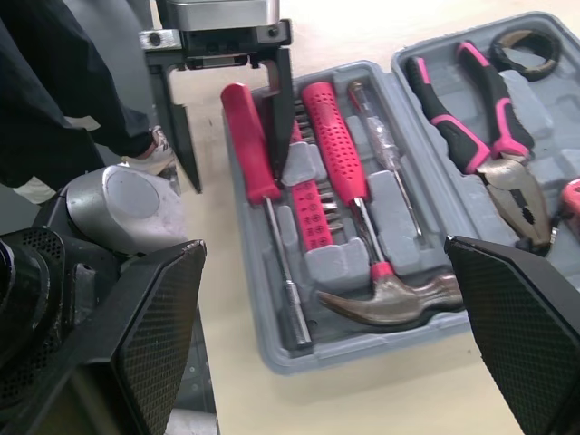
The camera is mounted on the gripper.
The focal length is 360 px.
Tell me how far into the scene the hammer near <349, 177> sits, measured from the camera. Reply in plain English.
Estimated at 218 millimetres.

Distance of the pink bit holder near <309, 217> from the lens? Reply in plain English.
212 millimetres or so.

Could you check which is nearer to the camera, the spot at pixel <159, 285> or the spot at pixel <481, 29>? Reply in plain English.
That would be the spot at pixel <159, 285>.

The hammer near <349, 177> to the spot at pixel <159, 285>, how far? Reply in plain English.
They're about 166 millimetres apart.

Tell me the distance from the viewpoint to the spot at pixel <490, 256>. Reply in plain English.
Somewhere near 78 millimetres.

